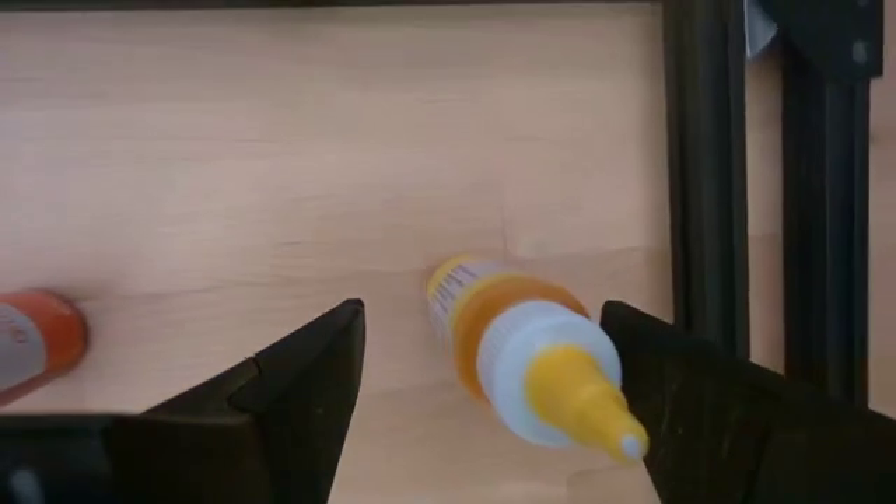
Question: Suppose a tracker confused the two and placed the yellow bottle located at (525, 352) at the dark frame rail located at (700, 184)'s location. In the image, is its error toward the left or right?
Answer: Right.

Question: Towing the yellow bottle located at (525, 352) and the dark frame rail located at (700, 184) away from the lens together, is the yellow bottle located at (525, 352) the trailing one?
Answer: Yes.

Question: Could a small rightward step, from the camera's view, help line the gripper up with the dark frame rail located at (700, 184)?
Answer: Yes.

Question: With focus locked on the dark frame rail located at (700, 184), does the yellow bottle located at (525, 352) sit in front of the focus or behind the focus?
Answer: In front of the focus.

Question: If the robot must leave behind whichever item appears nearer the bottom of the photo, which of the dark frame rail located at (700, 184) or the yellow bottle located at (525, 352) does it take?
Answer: The dark frame rail.

